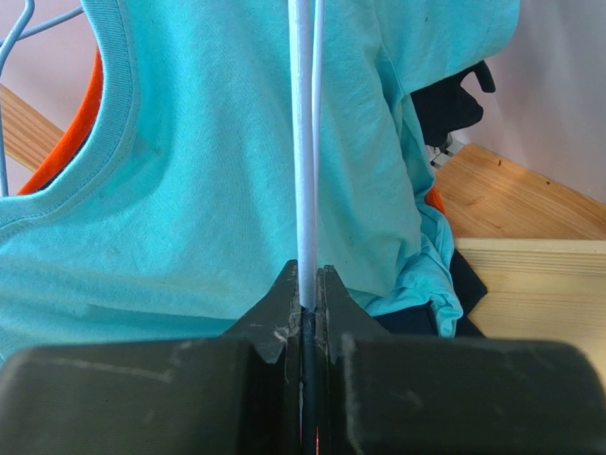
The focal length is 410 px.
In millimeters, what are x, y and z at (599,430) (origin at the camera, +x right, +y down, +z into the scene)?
(22, 15, 29)

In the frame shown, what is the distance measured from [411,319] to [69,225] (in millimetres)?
336

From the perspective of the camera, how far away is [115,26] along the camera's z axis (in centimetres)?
18.9

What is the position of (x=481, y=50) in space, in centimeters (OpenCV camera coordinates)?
(13.9, -13.8, 31.0)

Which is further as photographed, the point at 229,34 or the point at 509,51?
the point at 509,51

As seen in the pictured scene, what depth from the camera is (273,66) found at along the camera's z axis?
239mm

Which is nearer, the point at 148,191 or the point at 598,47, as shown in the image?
the point at 148,191

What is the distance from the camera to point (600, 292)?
0.408m

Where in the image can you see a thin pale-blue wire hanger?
[302,143]

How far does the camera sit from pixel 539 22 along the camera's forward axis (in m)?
0.362

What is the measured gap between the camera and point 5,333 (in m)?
0.218

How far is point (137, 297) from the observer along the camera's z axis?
0.248m

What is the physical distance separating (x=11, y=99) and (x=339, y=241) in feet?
1.055

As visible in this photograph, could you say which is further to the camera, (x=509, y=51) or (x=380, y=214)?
(x=509, y=51)

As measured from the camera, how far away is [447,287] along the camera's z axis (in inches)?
16.81

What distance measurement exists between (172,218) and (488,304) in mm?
384

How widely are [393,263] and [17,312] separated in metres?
0.312

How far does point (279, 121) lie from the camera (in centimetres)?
24.4
